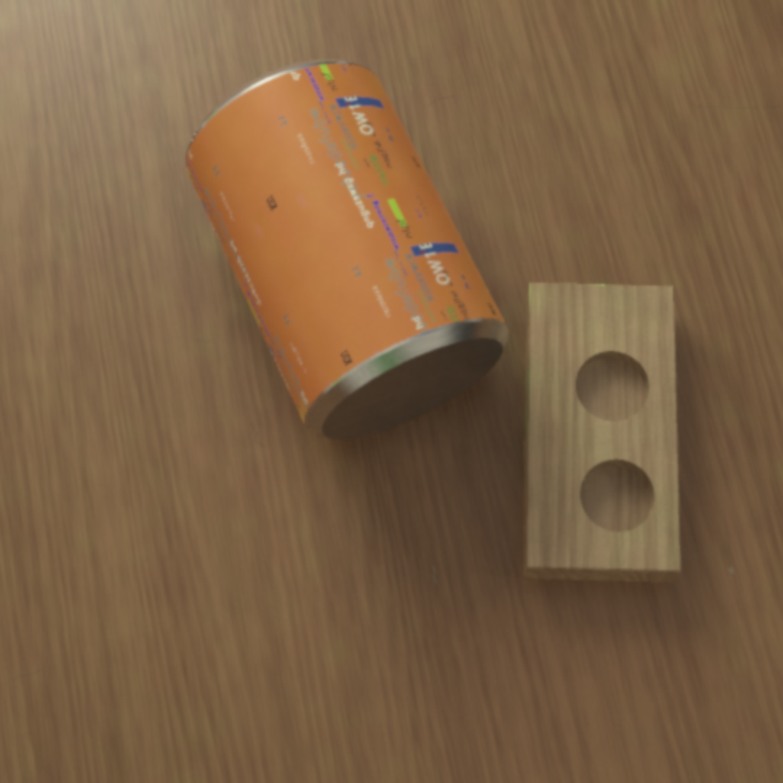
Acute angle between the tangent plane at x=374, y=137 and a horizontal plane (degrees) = 36
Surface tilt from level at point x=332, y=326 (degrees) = 29
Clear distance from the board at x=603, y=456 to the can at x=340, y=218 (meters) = 0.011
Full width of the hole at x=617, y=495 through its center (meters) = 0.025
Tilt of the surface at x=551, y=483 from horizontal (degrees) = 0
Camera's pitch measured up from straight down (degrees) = 18
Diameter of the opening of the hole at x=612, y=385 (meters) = 0.025
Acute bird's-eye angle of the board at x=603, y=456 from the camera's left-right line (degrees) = 88
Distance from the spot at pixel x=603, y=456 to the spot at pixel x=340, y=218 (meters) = 0.120
